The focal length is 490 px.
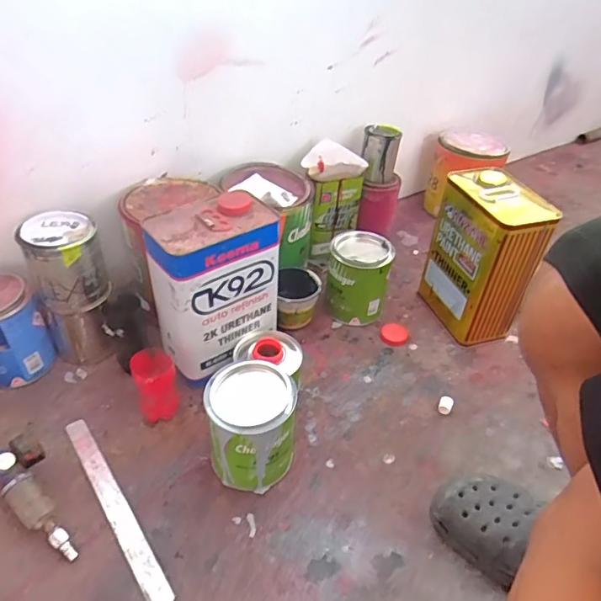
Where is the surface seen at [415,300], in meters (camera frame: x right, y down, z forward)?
(0.223, 0.001, 0.955)

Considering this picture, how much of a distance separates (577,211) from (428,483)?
3.167ft

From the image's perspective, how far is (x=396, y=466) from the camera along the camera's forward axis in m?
0.666

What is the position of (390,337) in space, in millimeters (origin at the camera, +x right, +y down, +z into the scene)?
(155, 63, 843)

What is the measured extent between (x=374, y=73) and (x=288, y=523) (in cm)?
94.6

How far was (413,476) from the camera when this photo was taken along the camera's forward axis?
65.5 centimetres

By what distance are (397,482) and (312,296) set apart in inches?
12.44

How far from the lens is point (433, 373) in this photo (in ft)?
2.626

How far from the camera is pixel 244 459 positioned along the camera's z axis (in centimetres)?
58.5

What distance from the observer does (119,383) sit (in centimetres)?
75.8

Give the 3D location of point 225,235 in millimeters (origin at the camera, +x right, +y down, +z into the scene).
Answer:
(-98, -85, 641)

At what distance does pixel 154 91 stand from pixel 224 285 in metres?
0.335

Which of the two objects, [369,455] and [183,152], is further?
[183,152]

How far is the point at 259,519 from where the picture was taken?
0.606m

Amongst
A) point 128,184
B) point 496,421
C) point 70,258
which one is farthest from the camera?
point 128,184

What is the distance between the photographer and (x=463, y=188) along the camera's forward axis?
0.779 meters

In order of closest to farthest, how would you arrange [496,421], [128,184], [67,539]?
1. [67,539]
2. [496,421]
3. [128,184]

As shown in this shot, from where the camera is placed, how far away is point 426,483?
2.116 feet

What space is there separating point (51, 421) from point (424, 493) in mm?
524

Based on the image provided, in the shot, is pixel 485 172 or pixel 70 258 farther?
pixel 485 172

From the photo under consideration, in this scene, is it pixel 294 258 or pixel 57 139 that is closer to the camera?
pixel 57 139

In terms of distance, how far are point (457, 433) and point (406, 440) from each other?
78 millimetres

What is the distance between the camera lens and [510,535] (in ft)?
1.793
